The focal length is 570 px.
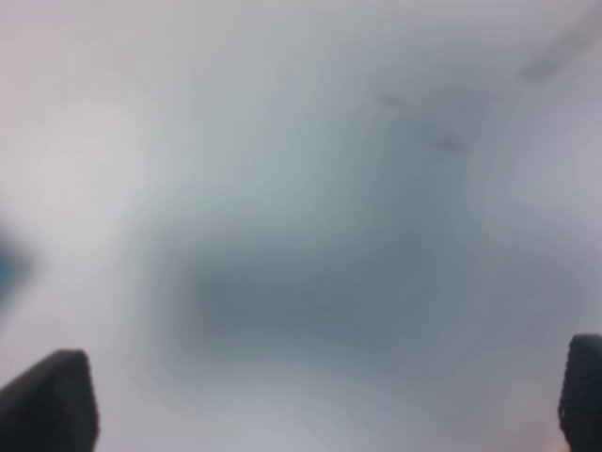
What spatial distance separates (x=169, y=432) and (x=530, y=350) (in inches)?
5.11

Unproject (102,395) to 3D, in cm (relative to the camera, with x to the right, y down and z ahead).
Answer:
(-6.6, 5.5, 18.9)

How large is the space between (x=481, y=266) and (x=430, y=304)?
2.2cm

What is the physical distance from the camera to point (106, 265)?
18.2 centimetres

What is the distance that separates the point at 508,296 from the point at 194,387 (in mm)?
113

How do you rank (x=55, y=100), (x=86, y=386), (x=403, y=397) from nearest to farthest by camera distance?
(x=86, y=386) < (x=55, y=100) < (x=403, y=397)

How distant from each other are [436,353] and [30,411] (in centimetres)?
14.3

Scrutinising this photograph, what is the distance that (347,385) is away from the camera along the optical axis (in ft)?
0.658

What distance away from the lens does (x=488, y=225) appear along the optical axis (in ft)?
0.649

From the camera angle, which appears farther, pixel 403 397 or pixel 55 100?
pixel 403 397

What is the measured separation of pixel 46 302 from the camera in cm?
18.2

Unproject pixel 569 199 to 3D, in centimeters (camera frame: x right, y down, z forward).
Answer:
(9.2, -1.0, 20.0)

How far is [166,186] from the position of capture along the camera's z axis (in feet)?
0.592

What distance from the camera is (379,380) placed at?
7.95 inches

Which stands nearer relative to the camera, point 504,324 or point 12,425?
point 12,425

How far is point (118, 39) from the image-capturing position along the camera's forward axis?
0.558 ft

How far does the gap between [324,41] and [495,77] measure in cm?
5.8

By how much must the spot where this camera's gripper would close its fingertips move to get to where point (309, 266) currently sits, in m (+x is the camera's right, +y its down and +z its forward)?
(0.000, -0.016, 0.071)

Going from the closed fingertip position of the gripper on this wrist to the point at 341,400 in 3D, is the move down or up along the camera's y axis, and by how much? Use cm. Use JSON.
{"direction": "down", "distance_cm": 3.1}

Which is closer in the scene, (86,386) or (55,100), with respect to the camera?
(86,386)

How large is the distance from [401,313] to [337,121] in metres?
0.069

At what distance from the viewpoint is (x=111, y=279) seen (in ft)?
0.601

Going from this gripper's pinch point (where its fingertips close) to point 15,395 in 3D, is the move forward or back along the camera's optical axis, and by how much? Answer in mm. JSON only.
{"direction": "back", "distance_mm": 24}

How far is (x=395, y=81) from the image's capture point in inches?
7.25

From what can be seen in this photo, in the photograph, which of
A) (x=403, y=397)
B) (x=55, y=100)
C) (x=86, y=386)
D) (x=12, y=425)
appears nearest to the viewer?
(x=12, y=425)

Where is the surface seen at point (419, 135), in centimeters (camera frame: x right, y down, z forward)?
(3.8, -3.0, 18.9)

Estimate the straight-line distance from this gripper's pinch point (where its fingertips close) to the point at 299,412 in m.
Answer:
0.087
